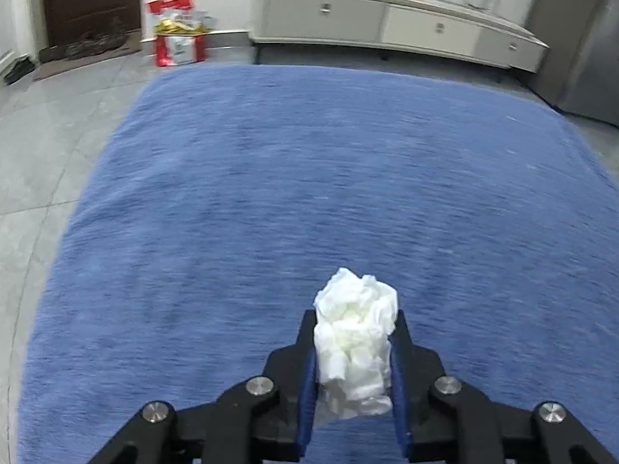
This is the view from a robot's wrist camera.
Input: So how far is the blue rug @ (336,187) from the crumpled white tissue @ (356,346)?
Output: ~178 millimetres
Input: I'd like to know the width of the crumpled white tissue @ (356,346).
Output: ~23 millimetres
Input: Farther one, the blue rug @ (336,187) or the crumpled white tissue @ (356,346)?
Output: the blue rug
